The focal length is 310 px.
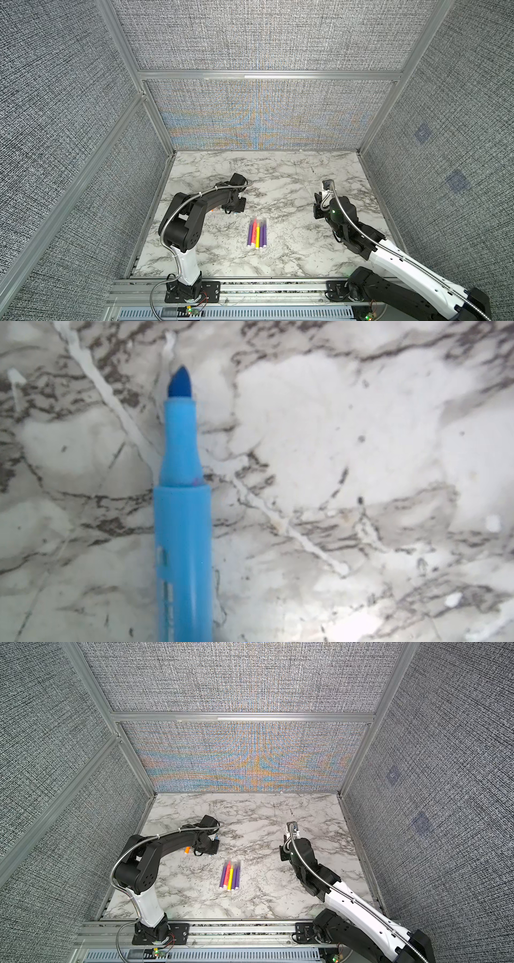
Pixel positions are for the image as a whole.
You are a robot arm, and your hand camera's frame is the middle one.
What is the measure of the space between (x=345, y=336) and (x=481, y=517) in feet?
0.20

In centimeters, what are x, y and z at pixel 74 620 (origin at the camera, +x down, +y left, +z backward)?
(3.9, 5.4, -8.0)

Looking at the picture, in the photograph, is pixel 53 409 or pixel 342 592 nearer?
pixel 53 409

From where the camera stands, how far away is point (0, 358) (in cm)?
7.0

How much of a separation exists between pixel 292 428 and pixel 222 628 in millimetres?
58

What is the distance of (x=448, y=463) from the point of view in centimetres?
10.0

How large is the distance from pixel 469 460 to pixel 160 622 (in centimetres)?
9.5

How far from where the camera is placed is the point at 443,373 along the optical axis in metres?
0.10

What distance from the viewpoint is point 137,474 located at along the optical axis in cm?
8.0

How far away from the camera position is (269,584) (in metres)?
0.09

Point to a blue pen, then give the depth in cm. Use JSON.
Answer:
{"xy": [184, 565], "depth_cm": 7.3}

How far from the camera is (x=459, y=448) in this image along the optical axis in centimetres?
10.0

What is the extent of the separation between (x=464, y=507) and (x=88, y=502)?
0.11 m

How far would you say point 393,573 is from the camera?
0.10 m

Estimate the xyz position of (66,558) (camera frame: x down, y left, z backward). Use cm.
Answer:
(2.0, 5.4, -7.8)

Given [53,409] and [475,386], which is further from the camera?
[475,386]

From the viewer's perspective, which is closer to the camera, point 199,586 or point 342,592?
point 199,586

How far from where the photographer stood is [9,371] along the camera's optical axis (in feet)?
0.23
